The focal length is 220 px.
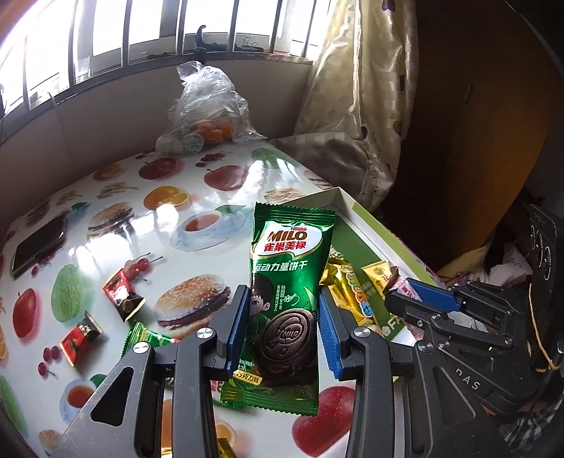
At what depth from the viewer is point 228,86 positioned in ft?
1.095

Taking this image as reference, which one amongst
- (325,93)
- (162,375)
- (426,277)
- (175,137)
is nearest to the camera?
(162,375)

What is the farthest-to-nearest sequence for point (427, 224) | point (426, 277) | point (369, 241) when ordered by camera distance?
point (427, 224) → point (369, 241) → point (426, 277)

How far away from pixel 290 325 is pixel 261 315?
1.6 centimetres

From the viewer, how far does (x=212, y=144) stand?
440 mm

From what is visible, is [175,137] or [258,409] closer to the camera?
[258,409]

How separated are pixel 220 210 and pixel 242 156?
17.2 centimetres

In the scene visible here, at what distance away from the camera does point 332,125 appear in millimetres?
648

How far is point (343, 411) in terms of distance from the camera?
0.499 ft

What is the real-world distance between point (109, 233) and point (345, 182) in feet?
2.008

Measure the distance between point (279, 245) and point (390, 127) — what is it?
63.0cm

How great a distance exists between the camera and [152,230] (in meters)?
0.267

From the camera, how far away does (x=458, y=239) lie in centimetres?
70.4

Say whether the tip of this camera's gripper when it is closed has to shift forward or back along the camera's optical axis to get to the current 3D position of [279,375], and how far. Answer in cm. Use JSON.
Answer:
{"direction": "back", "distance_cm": 3.9}

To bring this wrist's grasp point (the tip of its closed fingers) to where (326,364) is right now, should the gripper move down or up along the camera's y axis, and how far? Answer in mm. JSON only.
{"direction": "down", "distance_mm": 92}

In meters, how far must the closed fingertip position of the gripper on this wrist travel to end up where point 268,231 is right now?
0.039

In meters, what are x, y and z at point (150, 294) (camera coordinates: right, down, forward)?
(-0.146, 0.065, 0.206)

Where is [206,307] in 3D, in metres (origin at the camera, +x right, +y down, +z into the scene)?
(-0.077, 0.074, 0.210)

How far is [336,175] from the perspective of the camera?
624 millimetres

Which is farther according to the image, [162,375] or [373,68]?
[373,68]

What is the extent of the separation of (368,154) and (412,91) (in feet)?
0.856

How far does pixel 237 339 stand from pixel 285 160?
40.2cm

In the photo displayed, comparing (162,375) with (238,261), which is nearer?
(162,375)

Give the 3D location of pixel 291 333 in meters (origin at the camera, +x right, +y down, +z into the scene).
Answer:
(0.006, 0.048, 0.101)

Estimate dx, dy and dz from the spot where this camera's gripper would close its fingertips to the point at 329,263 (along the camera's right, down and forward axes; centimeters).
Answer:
(5.7, -0.4, 11.6)

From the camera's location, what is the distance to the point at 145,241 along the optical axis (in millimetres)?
251

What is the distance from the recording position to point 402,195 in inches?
33.00
